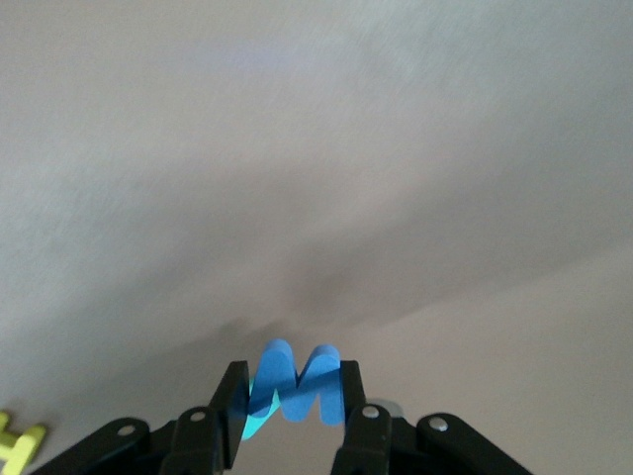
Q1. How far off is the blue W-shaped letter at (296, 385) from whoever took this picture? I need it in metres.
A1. around 0.144m

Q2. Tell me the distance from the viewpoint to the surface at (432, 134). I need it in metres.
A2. around 0.188m

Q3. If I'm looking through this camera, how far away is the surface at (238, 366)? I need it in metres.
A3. around 0.149m

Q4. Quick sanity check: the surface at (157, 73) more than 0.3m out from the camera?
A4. nope

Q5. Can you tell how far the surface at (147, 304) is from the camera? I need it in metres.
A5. around 0.200m

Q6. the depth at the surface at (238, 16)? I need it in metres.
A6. around 0.167m

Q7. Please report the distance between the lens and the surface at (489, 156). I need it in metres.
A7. around 0.193m

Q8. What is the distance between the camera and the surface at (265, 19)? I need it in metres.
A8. around 0.168m

